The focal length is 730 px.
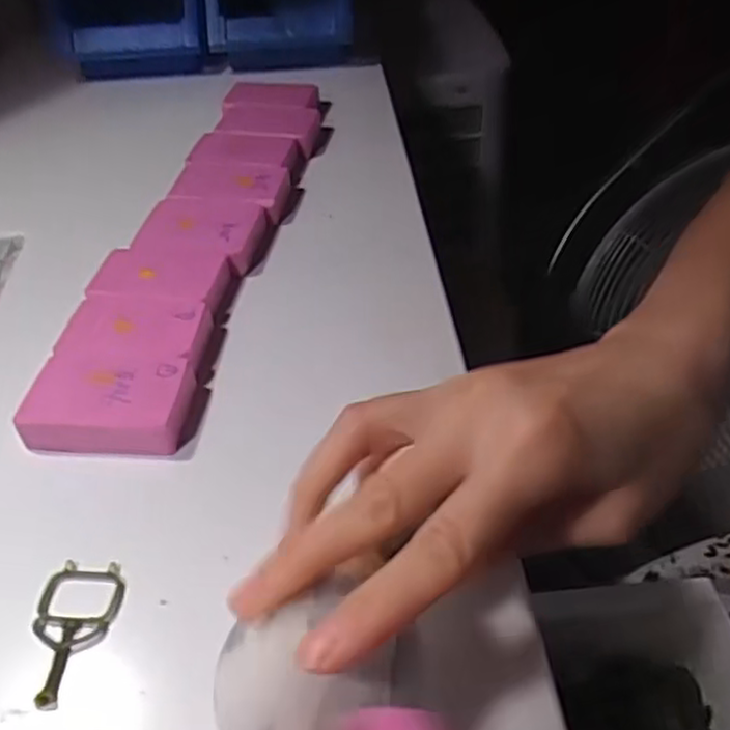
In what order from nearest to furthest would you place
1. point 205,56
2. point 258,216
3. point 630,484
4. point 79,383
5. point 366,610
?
point 366,610 → point 630,484 → point 79,383 → point 258,216 → point 205,56

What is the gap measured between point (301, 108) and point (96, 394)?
0.308m

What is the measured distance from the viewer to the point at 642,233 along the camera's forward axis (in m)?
0.944

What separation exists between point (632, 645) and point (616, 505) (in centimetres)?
16.6

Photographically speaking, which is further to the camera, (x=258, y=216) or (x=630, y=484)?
(x=258, y=216)

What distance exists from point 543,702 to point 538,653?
0.056ft

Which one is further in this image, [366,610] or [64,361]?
[64,361]

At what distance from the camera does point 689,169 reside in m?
0.916

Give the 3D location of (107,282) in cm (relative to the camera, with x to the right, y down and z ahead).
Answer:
(-13.8, -4.4, 39.3)

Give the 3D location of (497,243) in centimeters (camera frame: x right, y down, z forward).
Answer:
(16.5, -15.2, 91.6)

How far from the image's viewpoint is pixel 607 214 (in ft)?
3.064

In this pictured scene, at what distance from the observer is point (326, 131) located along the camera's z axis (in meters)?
0.556

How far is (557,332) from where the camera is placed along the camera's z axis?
0.973 meters

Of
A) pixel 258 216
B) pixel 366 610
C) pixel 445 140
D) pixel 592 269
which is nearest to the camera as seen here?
pixel 366 610

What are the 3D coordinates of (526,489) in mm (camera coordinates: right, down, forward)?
(42, 33, 193)

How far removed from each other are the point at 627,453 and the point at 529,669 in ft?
0.311

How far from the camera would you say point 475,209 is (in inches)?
34.61

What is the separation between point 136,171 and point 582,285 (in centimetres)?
57.6

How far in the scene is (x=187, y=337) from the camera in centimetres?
35.9

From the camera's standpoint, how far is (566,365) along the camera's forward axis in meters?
0.223

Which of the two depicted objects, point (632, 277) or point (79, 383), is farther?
point (632, 277)

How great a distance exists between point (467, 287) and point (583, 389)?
2.386 ft

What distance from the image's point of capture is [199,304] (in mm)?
376
